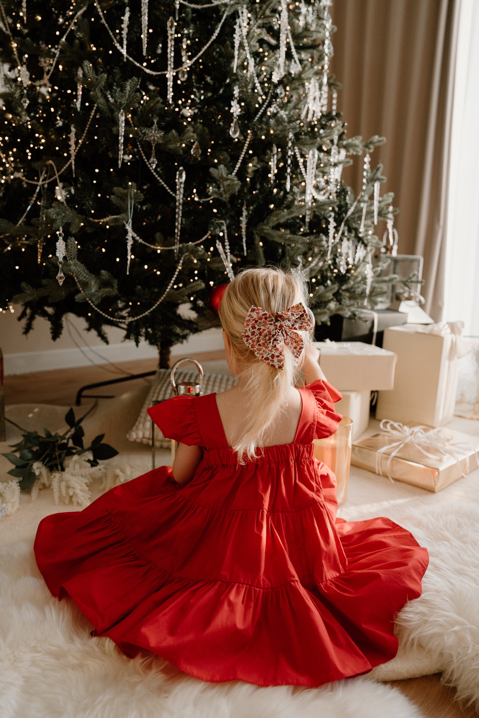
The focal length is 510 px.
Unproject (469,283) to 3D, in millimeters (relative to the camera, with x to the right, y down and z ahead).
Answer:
(1376, -456, 3055)

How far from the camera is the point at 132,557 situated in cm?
109

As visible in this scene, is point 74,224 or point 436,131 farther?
point 436,131

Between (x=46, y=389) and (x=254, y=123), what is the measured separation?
176 centimetres

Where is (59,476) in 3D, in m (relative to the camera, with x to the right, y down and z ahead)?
(-0.56, 0.36, 1.57)

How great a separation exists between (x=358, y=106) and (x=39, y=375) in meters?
2.75

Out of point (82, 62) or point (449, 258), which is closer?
point (82, 62)

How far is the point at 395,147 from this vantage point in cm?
329

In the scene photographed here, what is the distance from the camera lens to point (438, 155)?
3.10 meters

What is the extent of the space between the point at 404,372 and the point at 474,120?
1785 millimetres

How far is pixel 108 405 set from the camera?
211 cm

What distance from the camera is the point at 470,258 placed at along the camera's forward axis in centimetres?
305

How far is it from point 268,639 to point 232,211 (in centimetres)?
135

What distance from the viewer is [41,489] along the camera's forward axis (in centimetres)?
161

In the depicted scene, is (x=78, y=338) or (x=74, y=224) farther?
(x=78, y=338)

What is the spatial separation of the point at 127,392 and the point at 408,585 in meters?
1.43

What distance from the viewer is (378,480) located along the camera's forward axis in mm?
1762

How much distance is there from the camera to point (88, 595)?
981 mm

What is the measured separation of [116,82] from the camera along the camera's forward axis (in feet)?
5.49

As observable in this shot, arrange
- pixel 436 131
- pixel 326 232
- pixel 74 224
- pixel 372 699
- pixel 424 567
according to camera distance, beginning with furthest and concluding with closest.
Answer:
pixel 436 131
pixel 326 232
pixel 74 224
pixel 424 567
pixel 372 699

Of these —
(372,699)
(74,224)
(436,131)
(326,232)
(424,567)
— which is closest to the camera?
(372,699)

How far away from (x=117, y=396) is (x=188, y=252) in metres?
0.79

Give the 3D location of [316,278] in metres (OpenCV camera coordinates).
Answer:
(0.30, -0.31, 1.98)
